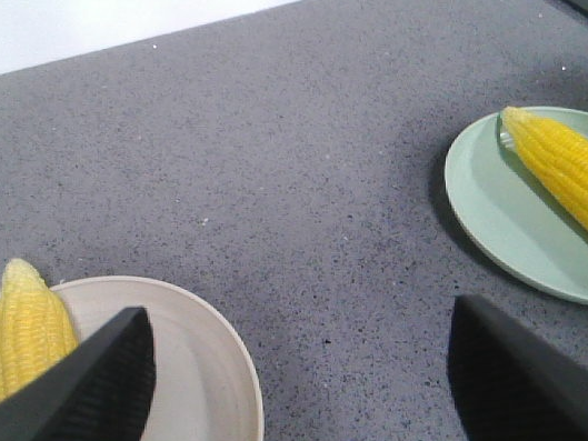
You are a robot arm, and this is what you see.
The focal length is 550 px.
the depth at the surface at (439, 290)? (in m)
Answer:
0.373 m
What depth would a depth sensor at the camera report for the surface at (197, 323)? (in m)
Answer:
0.343 m
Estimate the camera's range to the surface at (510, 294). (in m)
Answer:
0.371 m
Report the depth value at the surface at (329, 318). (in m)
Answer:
0.361 m
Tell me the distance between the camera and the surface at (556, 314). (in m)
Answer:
0.362 m
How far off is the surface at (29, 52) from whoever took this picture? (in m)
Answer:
0.536 m
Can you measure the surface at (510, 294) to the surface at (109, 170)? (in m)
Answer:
0.322 m
